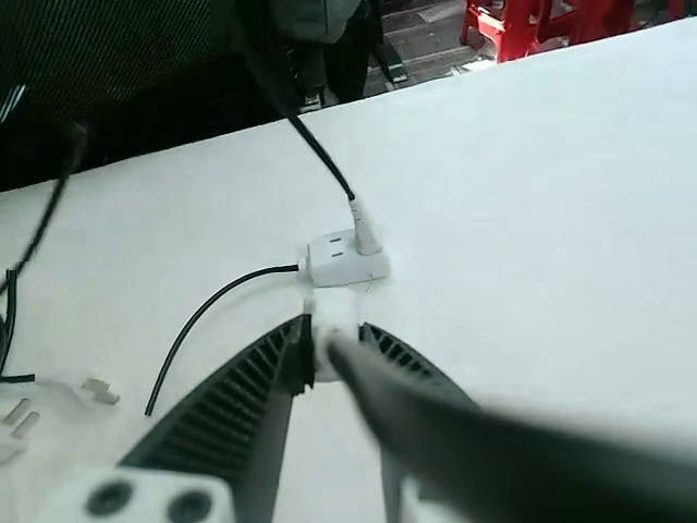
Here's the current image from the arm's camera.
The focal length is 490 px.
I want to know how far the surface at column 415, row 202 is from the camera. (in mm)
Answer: About 344 mm.
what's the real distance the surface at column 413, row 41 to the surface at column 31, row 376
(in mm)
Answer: My estimate is 1419 mm.
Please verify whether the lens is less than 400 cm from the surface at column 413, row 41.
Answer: yes
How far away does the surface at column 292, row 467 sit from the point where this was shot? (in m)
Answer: Close to 0.243 m.
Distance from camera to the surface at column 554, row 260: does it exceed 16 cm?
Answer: yes
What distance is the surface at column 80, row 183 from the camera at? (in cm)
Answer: Approximately 41.8 cm.
